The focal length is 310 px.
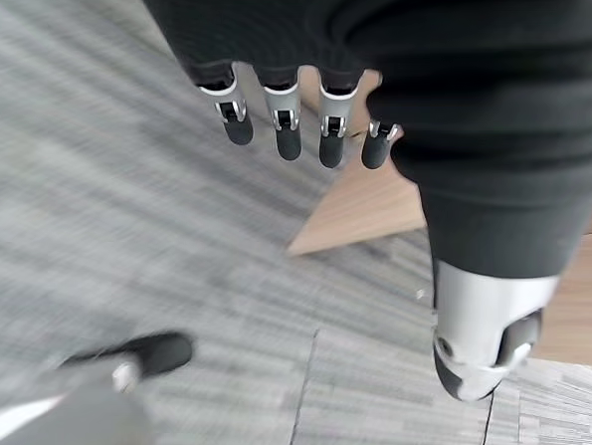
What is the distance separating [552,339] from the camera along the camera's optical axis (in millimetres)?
972

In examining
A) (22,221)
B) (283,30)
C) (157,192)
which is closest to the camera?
(283,30)

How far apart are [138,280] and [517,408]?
1.275m

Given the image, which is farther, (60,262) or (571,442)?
(571,442)

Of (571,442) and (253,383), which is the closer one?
(253,383)

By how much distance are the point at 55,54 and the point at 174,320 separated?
1.551ft

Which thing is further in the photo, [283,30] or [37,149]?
[37,149]

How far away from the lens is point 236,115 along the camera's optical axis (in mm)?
159

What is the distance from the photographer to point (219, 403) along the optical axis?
21.47 inches

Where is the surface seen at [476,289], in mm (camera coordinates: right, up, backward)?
(39, -15, -66)

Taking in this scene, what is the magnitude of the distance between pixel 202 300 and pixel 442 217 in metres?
0.558

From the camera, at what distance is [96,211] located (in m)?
0.518

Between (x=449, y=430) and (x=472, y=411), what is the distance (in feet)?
0.407

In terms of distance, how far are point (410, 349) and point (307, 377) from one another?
12.84 inches

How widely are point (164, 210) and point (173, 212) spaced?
15 mm

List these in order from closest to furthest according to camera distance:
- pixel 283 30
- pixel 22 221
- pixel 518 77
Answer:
pixel 518 77 → pixel 283 30 → pixel 22 221

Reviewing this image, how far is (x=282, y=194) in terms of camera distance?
68.9cm

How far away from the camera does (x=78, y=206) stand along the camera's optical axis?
0.507m

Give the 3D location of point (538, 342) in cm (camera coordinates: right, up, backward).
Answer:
(82.7, -41.0, -100.3)

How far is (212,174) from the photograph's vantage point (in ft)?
2.034

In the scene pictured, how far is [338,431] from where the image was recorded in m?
0.653

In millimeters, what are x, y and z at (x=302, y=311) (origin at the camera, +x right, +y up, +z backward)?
(15, -192, -662)

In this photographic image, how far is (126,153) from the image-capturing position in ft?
1.822
